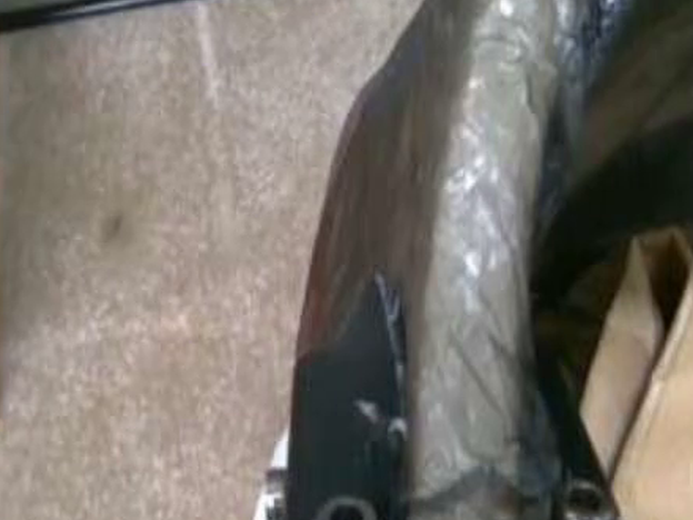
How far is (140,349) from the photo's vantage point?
554mm

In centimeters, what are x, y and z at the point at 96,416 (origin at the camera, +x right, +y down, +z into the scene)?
(-17.4, 8.2, 52.8)

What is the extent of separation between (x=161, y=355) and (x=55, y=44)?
0.928 ft

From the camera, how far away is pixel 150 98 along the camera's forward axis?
0.675 m

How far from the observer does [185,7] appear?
731 mm

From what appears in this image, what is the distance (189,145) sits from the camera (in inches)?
25.57

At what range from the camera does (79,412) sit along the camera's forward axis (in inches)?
20.81

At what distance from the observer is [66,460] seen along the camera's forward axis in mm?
511

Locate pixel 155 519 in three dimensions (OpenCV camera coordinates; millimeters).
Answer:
(-126, 128, 493)

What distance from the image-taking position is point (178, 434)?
0.523 metres

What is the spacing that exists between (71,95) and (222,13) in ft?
0.491

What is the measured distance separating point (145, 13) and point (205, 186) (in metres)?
0.177

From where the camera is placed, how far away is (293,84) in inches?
27.03

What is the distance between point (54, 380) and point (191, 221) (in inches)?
5.57

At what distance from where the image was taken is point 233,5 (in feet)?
2.411

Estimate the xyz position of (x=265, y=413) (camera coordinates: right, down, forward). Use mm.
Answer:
(-57, 81, 533)
